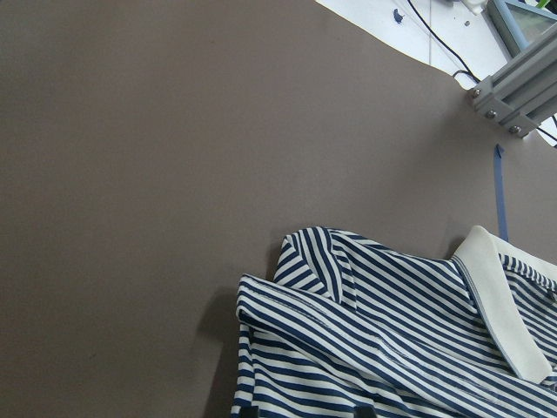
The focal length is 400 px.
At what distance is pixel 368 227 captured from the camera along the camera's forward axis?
28.1 cm

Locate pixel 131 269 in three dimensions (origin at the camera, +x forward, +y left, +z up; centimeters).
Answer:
(20.1, 7.3, -2.9)

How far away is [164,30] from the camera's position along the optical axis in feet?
0.91

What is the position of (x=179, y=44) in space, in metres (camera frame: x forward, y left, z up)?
(0.278, 0.068, 0.115)

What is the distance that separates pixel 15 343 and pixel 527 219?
0.39 metres

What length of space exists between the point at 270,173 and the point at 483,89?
0.26 metres

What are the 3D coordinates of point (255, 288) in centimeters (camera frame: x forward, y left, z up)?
(20.3, 1.2, -3.9)

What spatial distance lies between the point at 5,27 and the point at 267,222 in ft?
0.61

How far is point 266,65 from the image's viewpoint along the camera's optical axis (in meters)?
0.31

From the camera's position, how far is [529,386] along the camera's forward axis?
0.847ft

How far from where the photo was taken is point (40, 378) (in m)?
0.17

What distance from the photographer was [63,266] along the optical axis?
18.9 cm

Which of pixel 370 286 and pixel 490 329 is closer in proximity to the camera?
pixel 370 286

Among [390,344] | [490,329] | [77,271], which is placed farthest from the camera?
[490,329]

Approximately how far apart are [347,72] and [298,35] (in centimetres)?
5.2

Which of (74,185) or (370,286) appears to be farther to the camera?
(370,286)

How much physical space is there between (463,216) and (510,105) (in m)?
0.14

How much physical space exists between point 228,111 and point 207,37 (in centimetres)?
6.5

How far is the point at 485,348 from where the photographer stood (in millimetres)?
276

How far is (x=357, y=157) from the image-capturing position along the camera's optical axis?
12.04 inches

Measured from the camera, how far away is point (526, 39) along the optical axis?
0.76 meters

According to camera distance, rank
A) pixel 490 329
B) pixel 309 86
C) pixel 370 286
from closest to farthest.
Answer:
pixel 370 286 < pixel 490 329 < pixel 309 86
